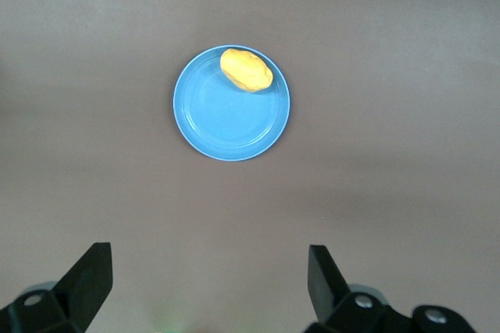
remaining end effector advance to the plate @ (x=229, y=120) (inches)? The plate @ (x=229, y=120) is 17.3 inches ahead.
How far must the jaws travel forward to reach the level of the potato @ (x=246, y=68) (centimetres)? 38.6 centimetres.
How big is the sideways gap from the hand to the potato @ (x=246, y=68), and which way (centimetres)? Estimate: 3.2 centimetres right.
